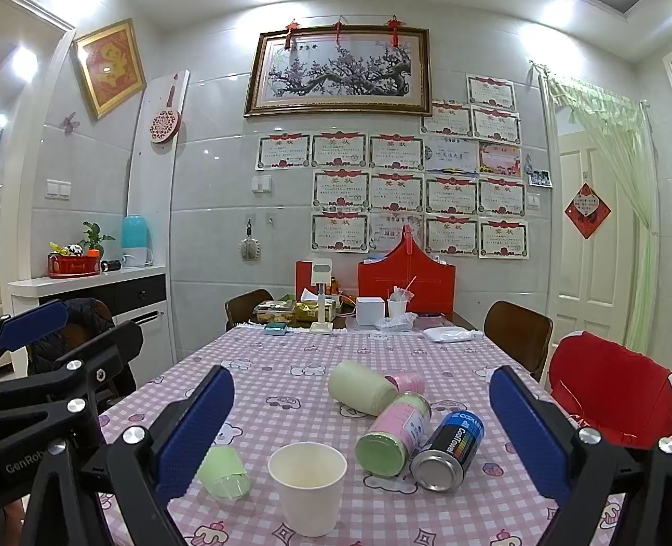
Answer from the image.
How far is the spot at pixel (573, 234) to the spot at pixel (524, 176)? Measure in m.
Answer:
Roughly 1.036 metres in a straight line.
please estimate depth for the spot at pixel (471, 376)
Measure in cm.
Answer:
It's roughly 64.8 centimetres from the lens.
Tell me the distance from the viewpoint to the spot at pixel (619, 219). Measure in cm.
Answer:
About 156.3 centimetres.
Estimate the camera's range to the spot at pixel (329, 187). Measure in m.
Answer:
Roughly 1.520 metres.
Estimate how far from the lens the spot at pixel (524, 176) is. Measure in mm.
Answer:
Its depth is about 1400 millimetres.
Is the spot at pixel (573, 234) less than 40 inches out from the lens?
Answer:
No.
